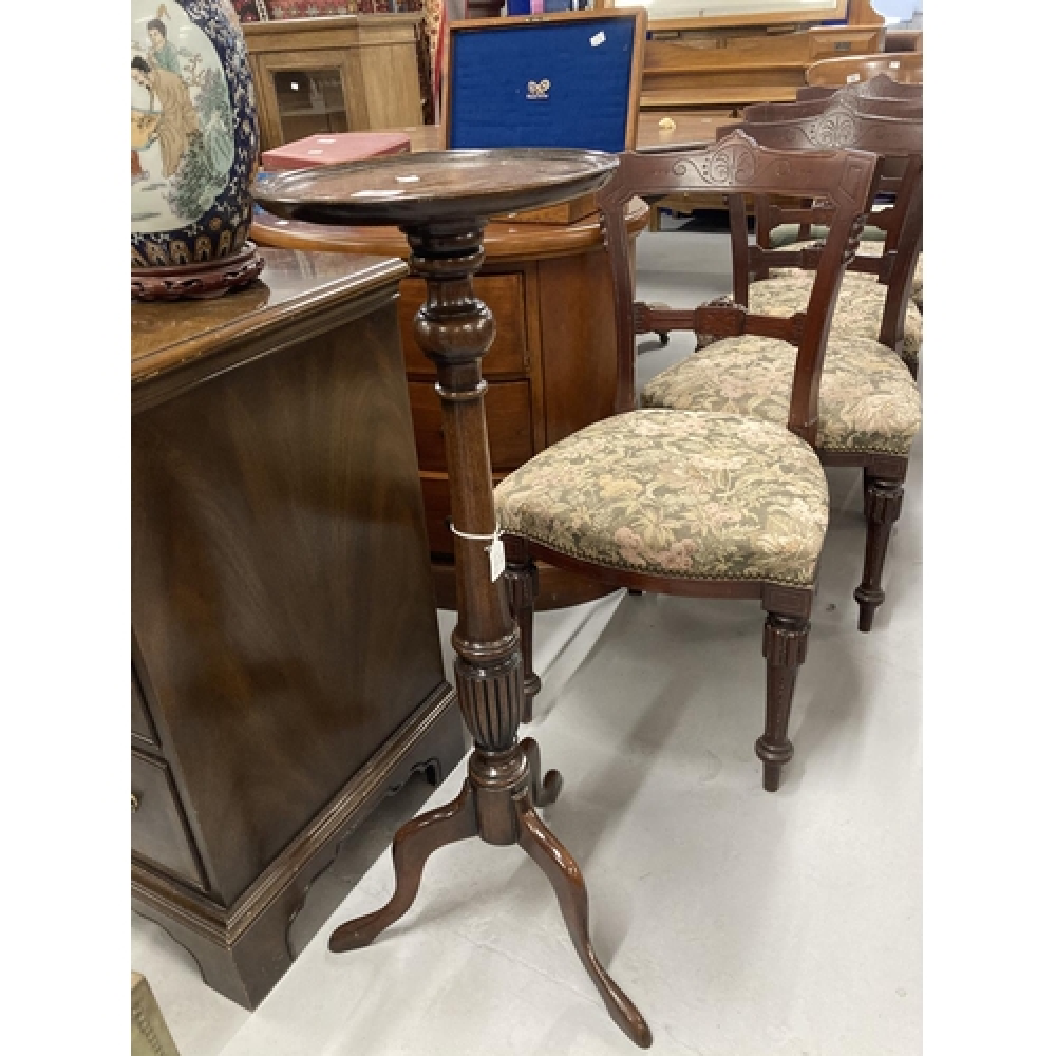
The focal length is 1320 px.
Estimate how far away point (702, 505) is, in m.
1.520
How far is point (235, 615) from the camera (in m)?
1.304
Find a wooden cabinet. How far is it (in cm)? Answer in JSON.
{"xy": [271, 598], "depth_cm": 134.8}
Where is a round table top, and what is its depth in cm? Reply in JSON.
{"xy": [436, 186], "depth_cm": 108.5}
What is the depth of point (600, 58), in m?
1.822
